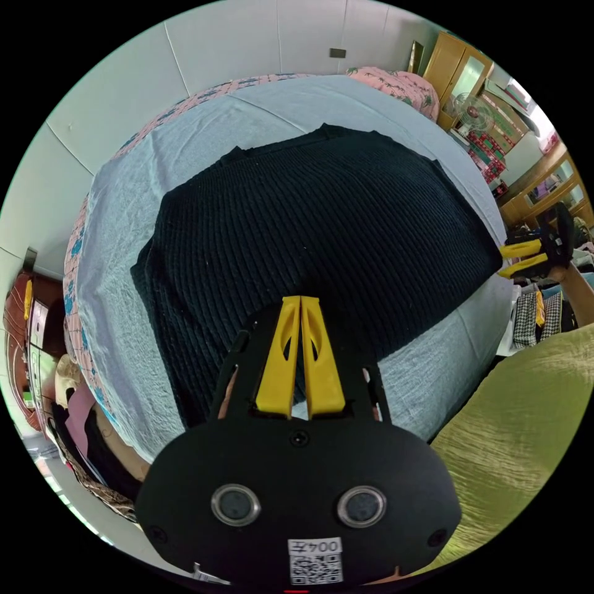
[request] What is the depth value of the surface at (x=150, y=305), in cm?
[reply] It's roughly 16.6 cm from the lens.
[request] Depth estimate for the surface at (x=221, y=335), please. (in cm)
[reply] About 16.5 cm from the camera.
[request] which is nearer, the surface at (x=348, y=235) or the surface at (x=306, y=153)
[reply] The surface at (x=348, y=235) is closest.
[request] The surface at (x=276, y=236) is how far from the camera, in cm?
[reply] The camera is 17.9 cm from the surface at (x=276, y=236).
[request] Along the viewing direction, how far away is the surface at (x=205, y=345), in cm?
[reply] Roughly 16.3 cm.
